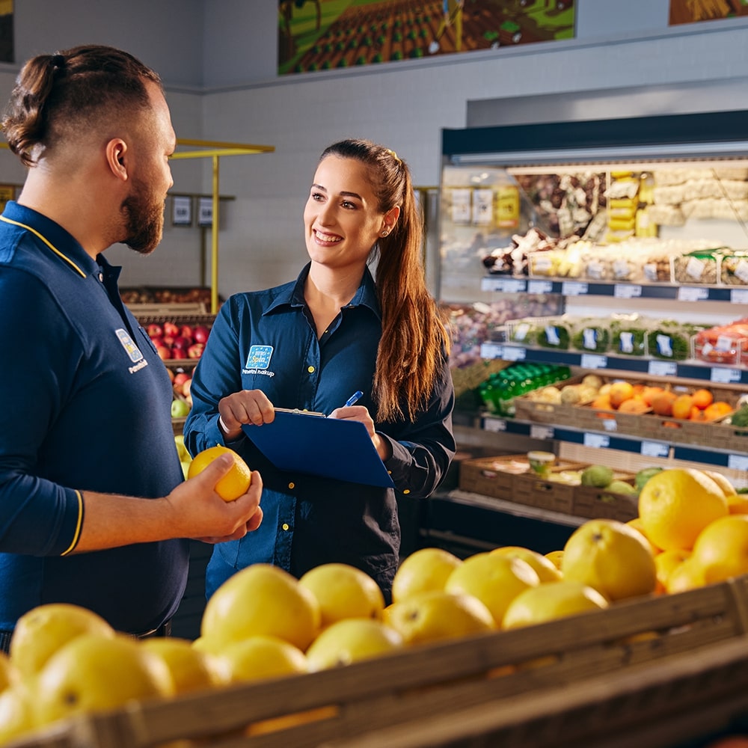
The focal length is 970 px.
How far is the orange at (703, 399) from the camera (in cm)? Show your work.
Edges: (691, 398), (713, 398)
True span ≈ 10.6 cm
Apparent span = 713 - 691 = 22 px
Distance from the camera = focal length * true span / apparent span = 970 * 10.6 / 22 = 467.4 cm
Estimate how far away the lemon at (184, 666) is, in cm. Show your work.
Edges: (142, 641), (226, 682)
True span ≈ 8.7 cm
Apparent span = sqrt((226 - 142)^2 + (682 - 641)^2) = 93 px
Distance from the camera = focal length * true span / apparent span = 970 * 8.7 / 93 = 90.7 cm
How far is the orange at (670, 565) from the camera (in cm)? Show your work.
Edges: (684, 551), (658, 591)
True span ≈ 7.0 cm
Apparent span = sqrt((684 - 658)^2 + (591 - 551)^2) = 48 px
Distance from the camera = focal length * true span / apparent span = 970 * 7.0 / 48 = 141.5 cm
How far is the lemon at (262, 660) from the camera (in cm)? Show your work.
Edges: (222, 665), (302, 652)
True span ≈ 7.8 cm
Apparent span = sqrt((302 - 222)^2 + (665 - 652)^2) = 81 px
Distance from the camera = focal length * true span / apparent span = 970 * 7.8 / 81 = 93.4 cm
